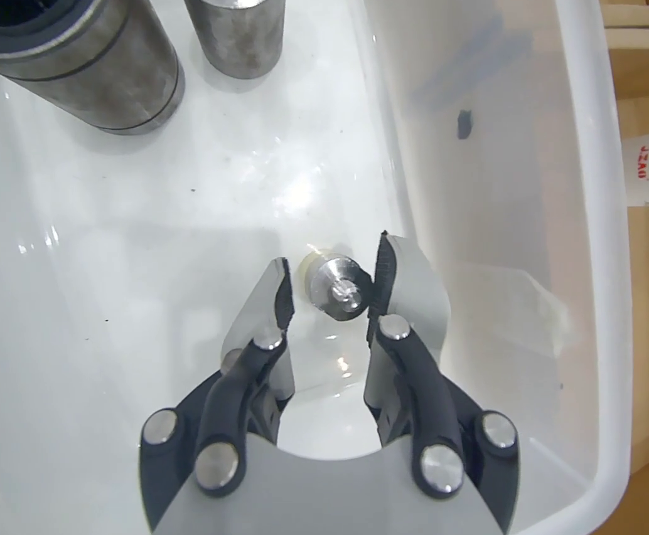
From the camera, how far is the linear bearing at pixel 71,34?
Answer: Estimated at 70 mm.
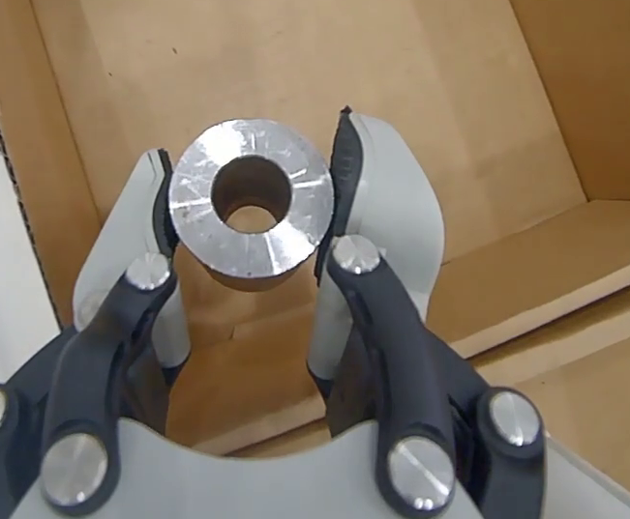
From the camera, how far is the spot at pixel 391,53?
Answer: Estimated at 189 mm.
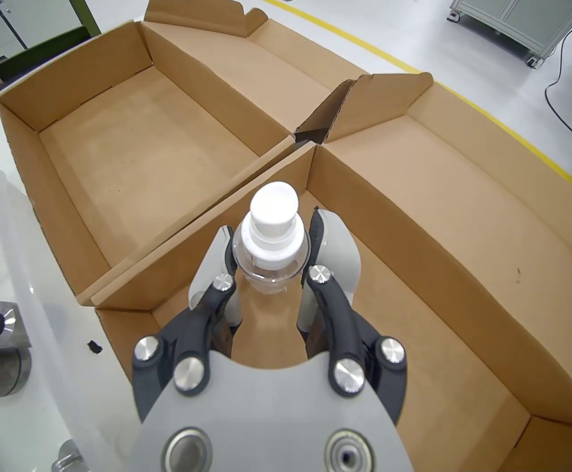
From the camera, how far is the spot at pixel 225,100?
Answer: Estimated at 238 mm.
